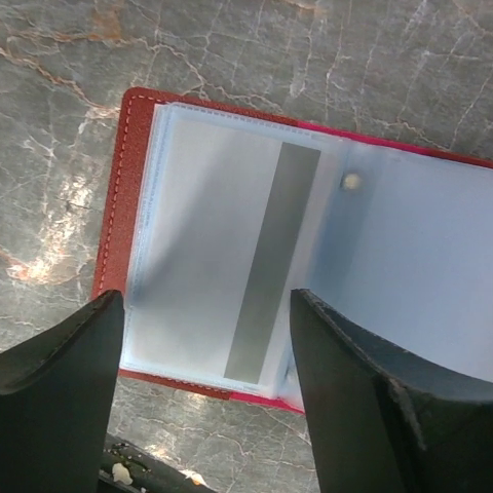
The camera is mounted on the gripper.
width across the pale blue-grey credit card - 61 millimetres
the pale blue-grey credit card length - 97 millimetres
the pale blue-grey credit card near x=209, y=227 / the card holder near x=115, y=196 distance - 35 millimetres
